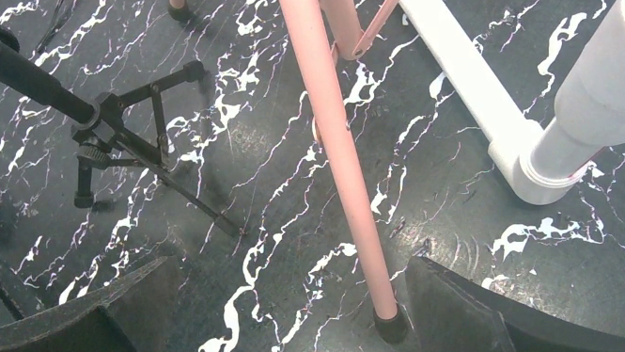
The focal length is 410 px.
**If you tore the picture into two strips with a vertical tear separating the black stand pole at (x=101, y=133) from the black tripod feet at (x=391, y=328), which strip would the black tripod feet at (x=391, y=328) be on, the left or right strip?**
right

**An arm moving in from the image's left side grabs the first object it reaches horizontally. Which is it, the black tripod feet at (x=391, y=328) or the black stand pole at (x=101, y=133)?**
the black stand pole

